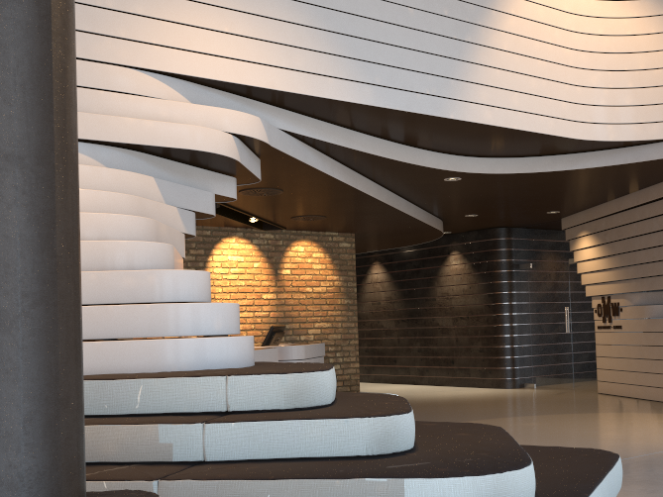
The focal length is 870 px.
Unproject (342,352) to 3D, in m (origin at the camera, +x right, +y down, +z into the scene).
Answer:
(0.16, 1.55, 12.90)

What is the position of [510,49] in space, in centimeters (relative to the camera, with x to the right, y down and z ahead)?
(166, -184, 816)

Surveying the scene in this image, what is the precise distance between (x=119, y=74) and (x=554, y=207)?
26.0ft

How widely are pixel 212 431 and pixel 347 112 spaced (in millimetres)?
4217

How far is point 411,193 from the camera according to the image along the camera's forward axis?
10646 mm

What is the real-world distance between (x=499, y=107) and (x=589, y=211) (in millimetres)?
5102

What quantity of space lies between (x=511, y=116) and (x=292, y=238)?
5.13m

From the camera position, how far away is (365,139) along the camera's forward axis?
26.5ft

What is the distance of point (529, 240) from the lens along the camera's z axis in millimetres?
14449

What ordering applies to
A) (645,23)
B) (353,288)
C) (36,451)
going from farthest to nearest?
(353,288)
(645,23)
(36,451)

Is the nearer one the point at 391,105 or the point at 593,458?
the point at 593,458

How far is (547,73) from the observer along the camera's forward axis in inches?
332

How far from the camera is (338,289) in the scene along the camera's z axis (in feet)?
42.5

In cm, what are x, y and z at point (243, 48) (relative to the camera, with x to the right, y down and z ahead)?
(-64, -145, 644)

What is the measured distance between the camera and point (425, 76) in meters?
7.49

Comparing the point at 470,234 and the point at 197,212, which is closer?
the point at 197,212

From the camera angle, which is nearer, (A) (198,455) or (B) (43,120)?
(B) (43,120)

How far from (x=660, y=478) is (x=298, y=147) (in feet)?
12.6

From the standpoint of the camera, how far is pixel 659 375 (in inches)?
437

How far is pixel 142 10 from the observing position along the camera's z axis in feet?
19.7

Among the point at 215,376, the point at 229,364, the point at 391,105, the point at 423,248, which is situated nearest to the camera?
the point at 215,376

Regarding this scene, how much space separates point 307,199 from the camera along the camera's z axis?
966cm

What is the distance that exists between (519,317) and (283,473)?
11711 mm
